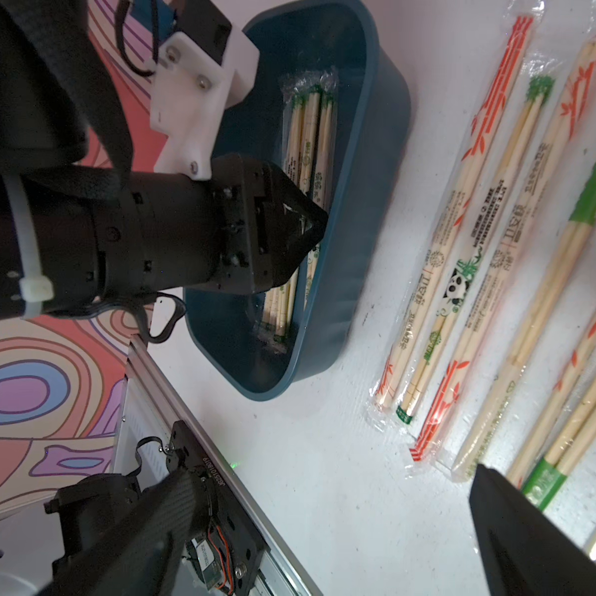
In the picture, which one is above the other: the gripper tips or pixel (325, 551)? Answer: The gripper tips
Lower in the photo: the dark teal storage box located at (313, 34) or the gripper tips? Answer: The gripper tips
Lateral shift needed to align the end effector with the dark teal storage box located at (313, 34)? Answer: Left by 1.8 centimeters
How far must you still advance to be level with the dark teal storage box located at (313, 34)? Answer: Approximately 21.1 centimeters
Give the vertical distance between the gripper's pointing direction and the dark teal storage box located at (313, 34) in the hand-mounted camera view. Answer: Up by 13.6 centimeters
